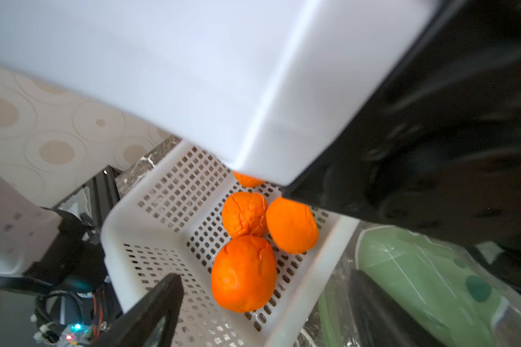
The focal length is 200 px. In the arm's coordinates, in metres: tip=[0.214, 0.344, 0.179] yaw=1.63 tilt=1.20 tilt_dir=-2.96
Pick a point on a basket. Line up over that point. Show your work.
Basket: at (130, 214)
Spot straight below the gripper: (293, 306)
Offset right in the image ≈ -0.215 m
Offset up in the image ≈ 0.105 m
Image right, in the arm's axes = (cos(yaw), sin(yaw)) = (cos(1.63), sin(1.63)) = (-0.059, 0.998)
Image up, in the arm's axes = (-sin(yaw), cos(yaw)) = (-0.998, -0.059)
Move = offset right * image right + offset up * image up = -0.215 * (-0.059, 0.998) + 0.105 * (-0.998, -0.059) = (-0.092, -0.221) m
Goal = tip + move = (0.214, 0.344) + (-0.092, -0.221) = (0.122, 0.123) m
Length of the move = sqrt((-0.092)^2 + (-0.221)^2) = 0.239 m
Lined up before moving (within 0.02 m)? 0.239 >= 0.02, so no
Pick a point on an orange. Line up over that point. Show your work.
Orange: at (243, 272)
Spot straight below the gripper: (293, 306)
Offset right in the image ≈ -0.055 m
Offset up in the image ≈ 0.033 m
Image right, in the arm's axes = (cos(yaw), sin(yaw)) = (cos(1.63), sin(1.63)) = (-0.059, 0.998)
Image up, in the arm's axes = (-sin(yaw), cos(yaw)) = (-0.998, -0.059)
Move = offset right * image right + offset up * image up = -0.055 * (-0.059, 0.998) + 0.033 * (-0.998, -0.059) = (-0.030, -0.057) m
Goal = tip + move = (0.214, 0.344) + (-0.030, -0.057) = (0.184, 0.287) m
Length of the move = sqrt((-0.030)^2 + (-0.057)^2) = 0.064 m
Lined up before moving (within 0.02 m)? 0.064 >= 0.02, so no
